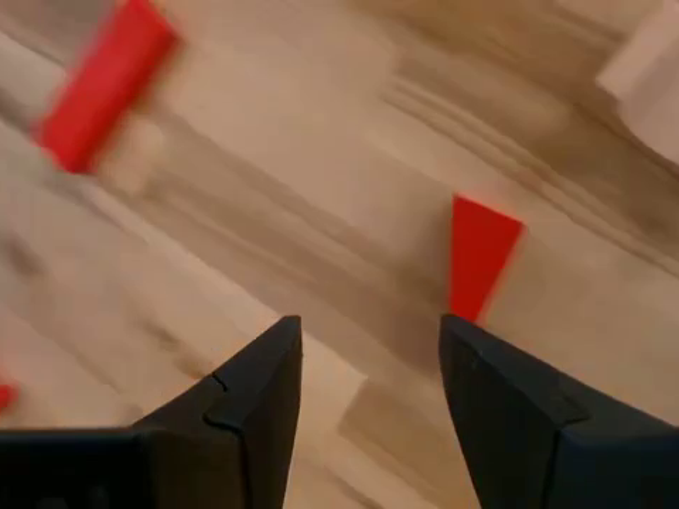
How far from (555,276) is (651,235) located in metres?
0.04

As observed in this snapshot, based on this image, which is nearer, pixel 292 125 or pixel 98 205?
pixel 292 125

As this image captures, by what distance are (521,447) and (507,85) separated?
0.488 feet

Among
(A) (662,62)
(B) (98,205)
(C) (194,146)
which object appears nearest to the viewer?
(A) (662,62)

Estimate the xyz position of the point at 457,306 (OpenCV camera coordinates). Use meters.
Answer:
(0.048, 0.021, 0.187)

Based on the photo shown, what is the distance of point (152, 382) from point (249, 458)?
20.6 centimetres

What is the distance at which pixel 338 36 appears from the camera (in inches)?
7.71

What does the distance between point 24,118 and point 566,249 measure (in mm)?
283

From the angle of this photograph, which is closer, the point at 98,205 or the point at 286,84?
the point at 286,84

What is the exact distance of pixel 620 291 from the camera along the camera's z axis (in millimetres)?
173

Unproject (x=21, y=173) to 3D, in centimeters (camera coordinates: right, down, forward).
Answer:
(-18.1, -4.6, 25.7)

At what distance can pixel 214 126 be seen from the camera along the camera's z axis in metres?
0.22

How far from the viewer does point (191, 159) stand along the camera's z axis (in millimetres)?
223

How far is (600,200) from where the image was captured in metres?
0.17

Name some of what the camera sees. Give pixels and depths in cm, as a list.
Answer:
- red wedge [480,255]: 18.1 cm

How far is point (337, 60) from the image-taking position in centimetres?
19.7

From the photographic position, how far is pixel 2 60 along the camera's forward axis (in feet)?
0.83

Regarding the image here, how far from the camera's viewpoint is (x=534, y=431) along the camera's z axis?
2.60 inches
